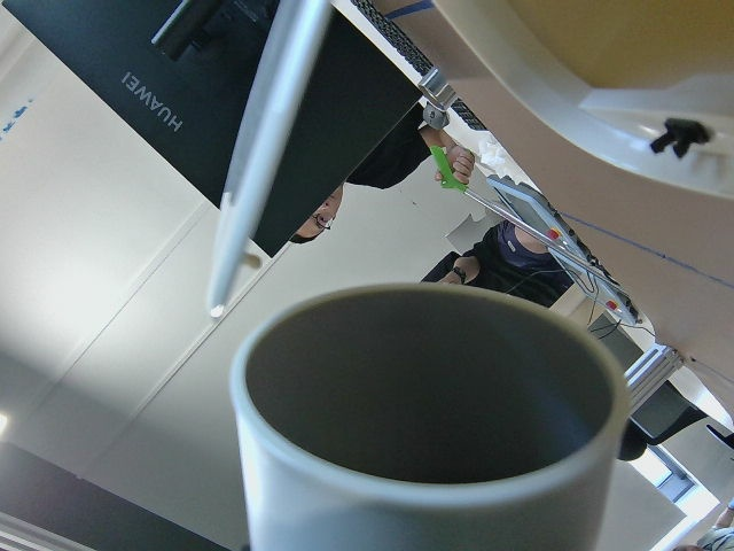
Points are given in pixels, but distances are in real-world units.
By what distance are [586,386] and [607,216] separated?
61.7 centimetres

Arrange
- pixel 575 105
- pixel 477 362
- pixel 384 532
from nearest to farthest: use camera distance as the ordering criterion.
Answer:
pixel 384 532 < pixel 477 362 < pixel 575 105

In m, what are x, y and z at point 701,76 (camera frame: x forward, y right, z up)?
(0.142, 0.090, 0.053)

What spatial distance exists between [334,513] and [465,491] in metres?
0.02

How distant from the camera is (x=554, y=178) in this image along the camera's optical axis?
727 mm

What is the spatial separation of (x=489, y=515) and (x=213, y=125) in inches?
29.41

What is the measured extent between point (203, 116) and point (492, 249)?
4.814 feet

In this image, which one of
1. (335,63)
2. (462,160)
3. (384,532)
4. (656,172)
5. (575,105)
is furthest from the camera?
(462,160)

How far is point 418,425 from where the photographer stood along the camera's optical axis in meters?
0.13

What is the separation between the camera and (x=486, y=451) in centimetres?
13.5

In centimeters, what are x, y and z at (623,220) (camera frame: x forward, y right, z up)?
(66.3, 31.9, 6.6)

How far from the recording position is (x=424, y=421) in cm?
13.4

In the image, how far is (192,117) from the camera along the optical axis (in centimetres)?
74.7

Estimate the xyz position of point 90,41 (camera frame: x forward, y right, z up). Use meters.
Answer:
(0.735, -0.387, 0.322)

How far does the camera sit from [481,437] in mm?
135

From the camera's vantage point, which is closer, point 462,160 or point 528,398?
point 528,398

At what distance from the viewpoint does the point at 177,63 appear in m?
0.74

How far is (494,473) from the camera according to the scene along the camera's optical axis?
137mm

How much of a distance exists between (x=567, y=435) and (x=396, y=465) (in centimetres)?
4.4

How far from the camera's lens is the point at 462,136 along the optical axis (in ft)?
4.49

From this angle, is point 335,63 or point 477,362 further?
point 335,63

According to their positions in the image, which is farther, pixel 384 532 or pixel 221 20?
pixel 221 20

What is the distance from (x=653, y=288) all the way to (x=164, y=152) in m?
0.75
